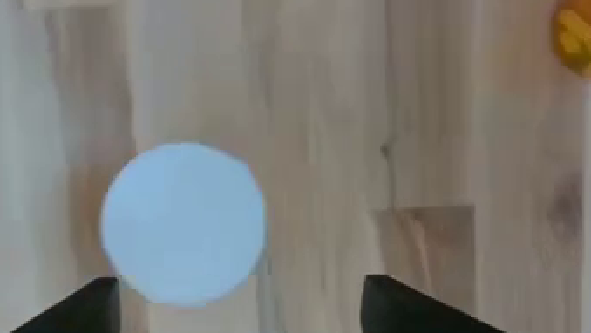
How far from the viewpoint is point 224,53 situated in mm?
214

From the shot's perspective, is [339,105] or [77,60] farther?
[339,105]

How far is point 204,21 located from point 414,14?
79 mm

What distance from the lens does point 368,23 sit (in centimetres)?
22.4

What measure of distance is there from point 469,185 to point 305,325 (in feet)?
0.277

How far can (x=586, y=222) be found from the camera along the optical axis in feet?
0.806

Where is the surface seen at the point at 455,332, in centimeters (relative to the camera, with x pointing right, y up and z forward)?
(2.2, -2.3, 8.3)

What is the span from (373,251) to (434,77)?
71 mm

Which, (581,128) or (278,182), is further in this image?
(581,128)

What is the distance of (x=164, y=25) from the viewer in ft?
0.686

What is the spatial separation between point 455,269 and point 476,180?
36 millimetres

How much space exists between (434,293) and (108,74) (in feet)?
0.506

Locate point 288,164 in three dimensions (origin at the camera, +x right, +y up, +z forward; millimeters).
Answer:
(-3, 0, 221)

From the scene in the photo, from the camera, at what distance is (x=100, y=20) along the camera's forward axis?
20.4 centimetres

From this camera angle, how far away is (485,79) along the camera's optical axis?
23.4 cm

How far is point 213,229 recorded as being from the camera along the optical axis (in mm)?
151

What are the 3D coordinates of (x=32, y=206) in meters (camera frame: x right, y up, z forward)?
(-0.101, -0.015, 0.203)

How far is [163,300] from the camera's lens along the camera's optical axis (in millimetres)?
149

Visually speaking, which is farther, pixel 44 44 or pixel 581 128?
pixel 581 128

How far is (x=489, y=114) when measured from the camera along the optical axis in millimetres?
235

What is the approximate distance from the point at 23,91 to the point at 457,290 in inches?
7.35
